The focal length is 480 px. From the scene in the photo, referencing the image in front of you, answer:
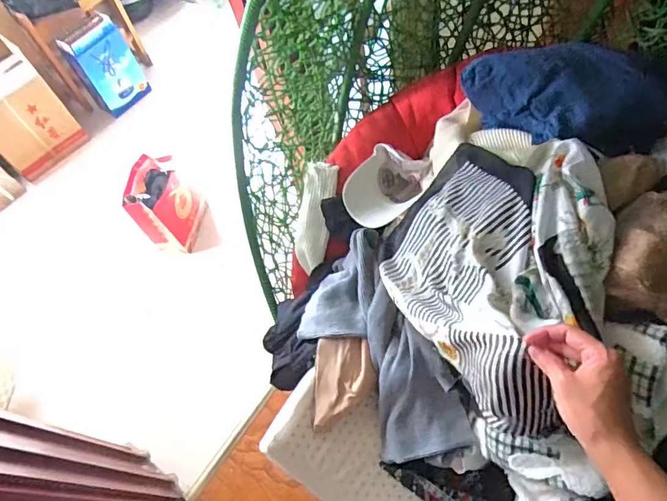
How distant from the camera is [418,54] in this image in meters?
1.03

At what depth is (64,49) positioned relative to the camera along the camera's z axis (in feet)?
6.41

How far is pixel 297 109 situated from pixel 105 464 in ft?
3.30

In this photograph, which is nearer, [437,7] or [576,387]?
[576,387]

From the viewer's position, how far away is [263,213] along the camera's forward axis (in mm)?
1050

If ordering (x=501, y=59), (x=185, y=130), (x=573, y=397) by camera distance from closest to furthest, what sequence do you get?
1. (x=573, y=397)
2. (x=501, y=59)
3. (x=185, y=130)

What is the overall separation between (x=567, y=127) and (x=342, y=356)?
1.772ft

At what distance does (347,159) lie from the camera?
105.5 centimetres

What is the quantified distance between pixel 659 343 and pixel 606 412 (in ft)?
0.80

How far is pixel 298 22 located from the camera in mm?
798

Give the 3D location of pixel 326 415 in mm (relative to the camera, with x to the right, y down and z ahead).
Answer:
(-12, 282, 826)

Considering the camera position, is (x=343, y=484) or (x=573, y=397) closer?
(x=573, y=397)

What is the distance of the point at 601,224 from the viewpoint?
63.6 centimetres

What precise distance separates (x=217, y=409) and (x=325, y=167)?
151.1 centimetres

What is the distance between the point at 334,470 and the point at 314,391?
0.13m

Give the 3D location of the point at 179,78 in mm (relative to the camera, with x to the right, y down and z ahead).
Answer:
(-781, -870, 2453)

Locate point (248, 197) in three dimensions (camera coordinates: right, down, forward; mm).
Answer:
(-177, -111, 1009)

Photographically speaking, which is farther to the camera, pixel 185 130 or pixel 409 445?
pixel 185 130

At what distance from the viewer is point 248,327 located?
2279mm

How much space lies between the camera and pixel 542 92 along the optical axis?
2.726 ft

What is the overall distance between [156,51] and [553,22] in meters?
2.10

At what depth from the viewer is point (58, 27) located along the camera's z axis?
201.0 centimetres

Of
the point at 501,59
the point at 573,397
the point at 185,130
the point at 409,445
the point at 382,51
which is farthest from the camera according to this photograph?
the point at 185,130
